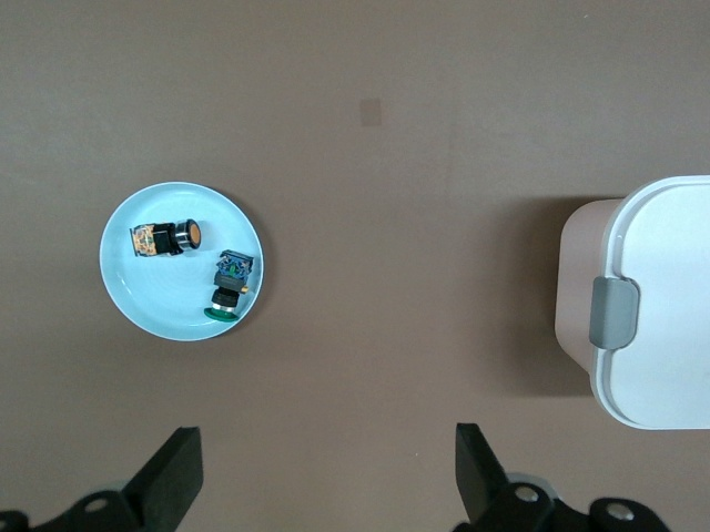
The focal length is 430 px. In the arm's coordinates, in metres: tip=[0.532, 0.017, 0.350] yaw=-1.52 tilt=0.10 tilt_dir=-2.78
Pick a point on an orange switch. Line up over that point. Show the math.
Orange switch: at (163, 237)
Spot straight below the gripper: (340, 268)
Error right in the image ≈ -0.194 m
Error up in the image ≈ 0.045 m
Image right, in the arm's axes = (cos(yaw), sin(yaw)) = (cos(-1.52), sin(-1.52)) = (0.051, -0.999)
Image up, in the arm's axes = (-sin(yaw), cos(yaw)) = (0.999, 0.051)
Move = error right × image right + error up × image up = -0.194 × (0.051, -0.999) + 0.045 × (0.999, 0.051) = (0.035, 0.196) m
New position = tip + move = (0.532, 0.017) + (0.035, 0.196) = (0.567, 0.213) m
Length of the move = √(0.035² + 0.196²) = 0.199 m
Lined up to begin with (within 0.02 m)? 0.199 ≥ 0.02, so no
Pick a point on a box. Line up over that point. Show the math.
Box: at (655, 299)
Spot straight below the gripper: (340, 268)
Error right in the image ≈ 0.274 m
Error up in the image ≈ -0.007 m
Image right, in the arm's axes = (cos(yaw), sin(yaw)) = (cos(-1.52), sin(-1.52)) = (0.051, -0.999)
Image up, in the arm's axes = (-sin(yaw), cos(yaw)) = (0.999, 0.051)
Move = error right × image right + error up × image up = 0.274 × (0.051, -0.999) + (-0.007) × (0.999, 0.051) = (0.007, -0.274) m
New position = tip + move = (0.532, 0.017) + (0.007, -0.274) = (0.539, -0.257) m
Length of the move = √(0.007² + (-0.274)²) = 0.274 m
Lined up to begin with (within 0.02 m)? 0.274 ≥ 0.02, so no
